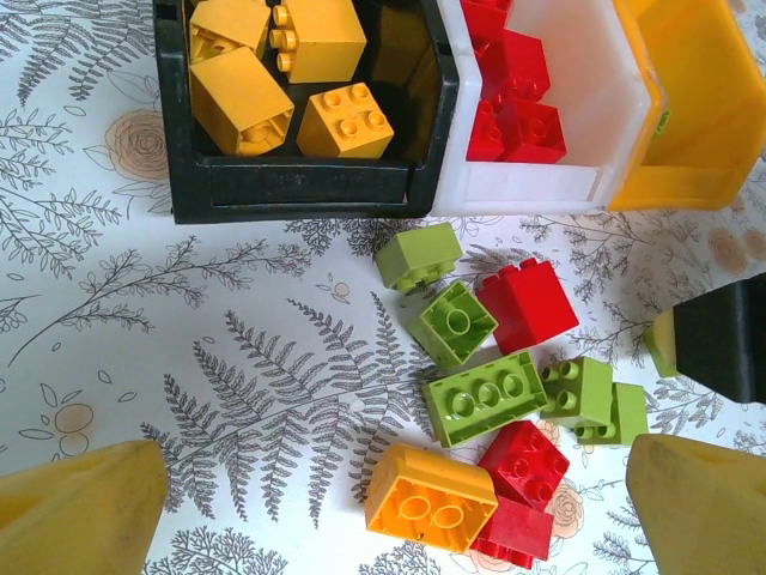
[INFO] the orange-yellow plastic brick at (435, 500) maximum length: 53 mm
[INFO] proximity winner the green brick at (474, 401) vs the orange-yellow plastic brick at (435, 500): the orange-yellow plastic brick
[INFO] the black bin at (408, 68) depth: 226 mm
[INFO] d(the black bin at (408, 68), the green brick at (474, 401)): 167 mm
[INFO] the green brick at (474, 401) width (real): 31 mm
